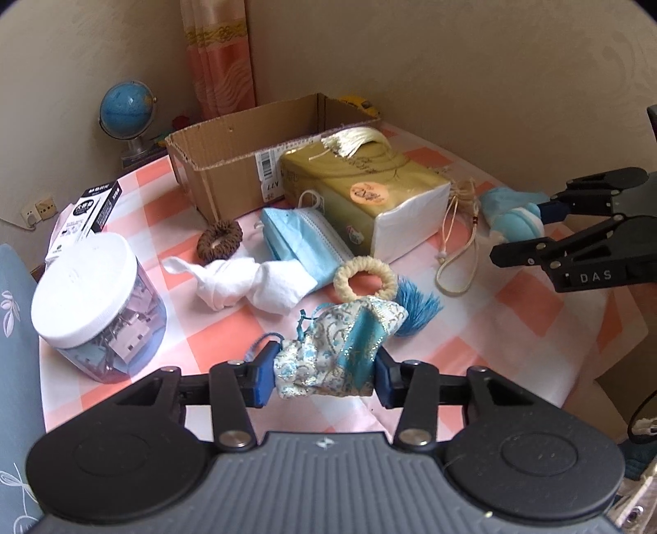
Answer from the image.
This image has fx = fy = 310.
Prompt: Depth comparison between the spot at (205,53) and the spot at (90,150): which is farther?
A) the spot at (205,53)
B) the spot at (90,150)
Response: B

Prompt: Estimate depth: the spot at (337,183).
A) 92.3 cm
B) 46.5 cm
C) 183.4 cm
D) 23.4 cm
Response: D

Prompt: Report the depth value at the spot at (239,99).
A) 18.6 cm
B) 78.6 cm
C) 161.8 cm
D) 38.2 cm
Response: B

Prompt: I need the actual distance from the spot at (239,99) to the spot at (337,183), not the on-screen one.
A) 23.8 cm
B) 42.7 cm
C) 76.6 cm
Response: C

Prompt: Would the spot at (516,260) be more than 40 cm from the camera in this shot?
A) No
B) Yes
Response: A

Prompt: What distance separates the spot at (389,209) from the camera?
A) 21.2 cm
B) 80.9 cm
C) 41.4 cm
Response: A

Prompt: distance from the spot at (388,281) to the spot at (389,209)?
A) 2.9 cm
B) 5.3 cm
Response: B

